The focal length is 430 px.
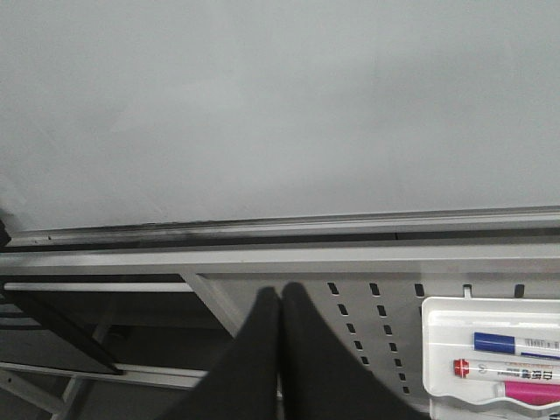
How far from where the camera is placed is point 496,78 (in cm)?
21.5

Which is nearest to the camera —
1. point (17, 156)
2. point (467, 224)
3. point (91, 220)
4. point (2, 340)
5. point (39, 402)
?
point (467, 224)

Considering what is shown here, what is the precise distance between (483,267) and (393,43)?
0.652 feet

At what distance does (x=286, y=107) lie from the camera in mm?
252

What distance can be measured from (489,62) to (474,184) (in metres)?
0.085

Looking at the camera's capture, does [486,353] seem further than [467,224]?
Yes

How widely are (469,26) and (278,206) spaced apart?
0.573ft

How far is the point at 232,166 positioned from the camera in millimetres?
300

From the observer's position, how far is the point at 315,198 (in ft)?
1.013

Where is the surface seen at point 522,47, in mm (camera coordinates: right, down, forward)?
(112, -71, 201)

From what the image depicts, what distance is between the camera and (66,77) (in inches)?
10.56

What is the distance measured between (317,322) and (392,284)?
317 millimetres

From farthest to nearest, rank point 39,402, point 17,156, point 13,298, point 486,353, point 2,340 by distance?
point 39,402 → point 2,340 → point 13,298 → point 486,353 → point 17,156

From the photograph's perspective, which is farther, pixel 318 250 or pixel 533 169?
pixel 318 250

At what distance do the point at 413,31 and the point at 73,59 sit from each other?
0.634ft

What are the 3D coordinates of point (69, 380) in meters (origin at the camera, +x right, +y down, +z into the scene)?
(-0.612, 0.513, 1.238)

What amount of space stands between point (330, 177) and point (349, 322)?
229 mm

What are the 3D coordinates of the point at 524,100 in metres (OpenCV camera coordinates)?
(0.123, -0.052, 0.221)

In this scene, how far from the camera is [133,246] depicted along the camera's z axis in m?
0.408

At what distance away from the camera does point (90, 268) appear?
458 millimetres

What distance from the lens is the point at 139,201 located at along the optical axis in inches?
13.96

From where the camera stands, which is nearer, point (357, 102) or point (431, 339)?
point (357, 102)

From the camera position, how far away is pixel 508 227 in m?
0.289
